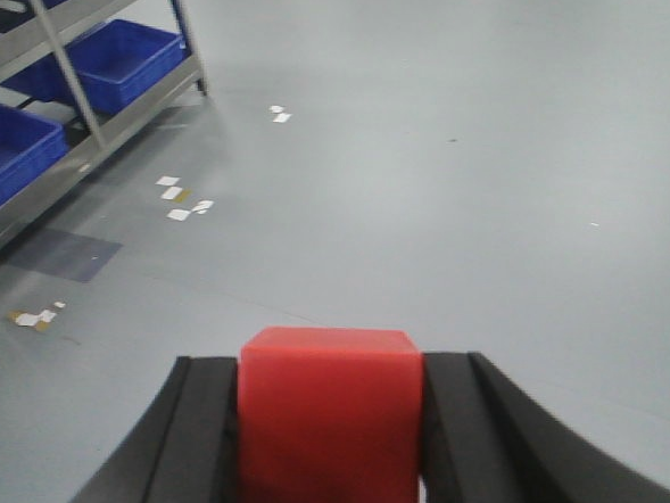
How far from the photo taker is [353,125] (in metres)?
1.98

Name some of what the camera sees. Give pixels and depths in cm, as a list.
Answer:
- red block (328, 431): 10.9 cm

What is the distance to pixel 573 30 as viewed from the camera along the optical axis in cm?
220.8

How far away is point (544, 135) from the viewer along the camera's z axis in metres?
1.76

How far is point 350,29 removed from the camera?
2560 millimetres

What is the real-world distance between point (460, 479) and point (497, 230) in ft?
4.81

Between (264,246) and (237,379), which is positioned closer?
(237,379)

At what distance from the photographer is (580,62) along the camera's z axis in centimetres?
203.4

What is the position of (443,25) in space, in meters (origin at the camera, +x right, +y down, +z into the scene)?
(0.463, -0.970, 2.426)

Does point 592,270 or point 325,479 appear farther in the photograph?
point 592,270

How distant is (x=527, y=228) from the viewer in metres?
1.48

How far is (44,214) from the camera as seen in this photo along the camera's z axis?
188.4 cm

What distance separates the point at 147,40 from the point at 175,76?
0.608 feet

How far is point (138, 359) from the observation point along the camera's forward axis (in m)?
1.39

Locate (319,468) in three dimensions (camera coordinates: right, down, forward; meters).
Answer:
(-0.003, 0.042, 0.111)

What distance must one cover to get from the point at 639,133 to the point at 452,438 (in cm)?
186.0

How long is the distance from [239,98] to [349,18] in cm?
76.3

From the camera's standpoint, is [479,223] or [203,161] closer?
[479,223]
